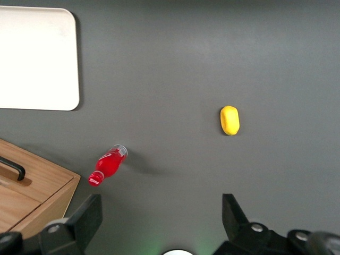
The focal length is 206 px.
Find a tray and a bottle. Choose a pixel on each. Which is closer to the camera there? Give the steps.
Tray: pixel (37, 58), depth ~ 55.8 cm
Bottle: pixel (109, 164), depth ~ 48.9 cm
Compare the depths: 48.9 < 55.8
Closer to the camera: bottle
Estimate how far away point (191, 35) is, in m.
0.544
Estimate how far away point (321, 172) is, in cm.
61.8
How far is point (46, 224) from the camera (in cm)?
50.7
